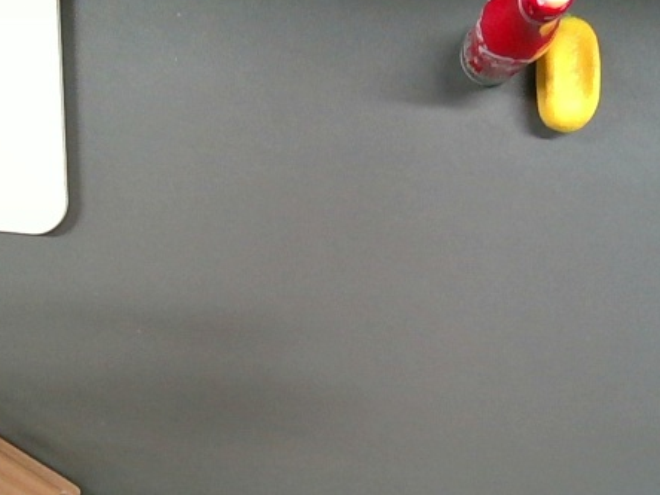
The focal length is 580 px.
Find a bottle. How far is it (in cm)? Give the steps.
Pixel: (515, 30)
Opposite edges: (487, 4), (549, 42)
Apparent span = sqrt((549 - 487)^2 + (42 - 4)^2) = 73 px
True span ≈ 4.8 cm
Depth = focal length * true span / apparent span = 580 * 4.8 / 73 = 38.1 cm
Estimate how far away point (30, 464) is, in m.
0.604
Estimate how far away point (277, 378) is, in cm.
57.1
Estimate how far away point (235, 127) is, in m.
0.510
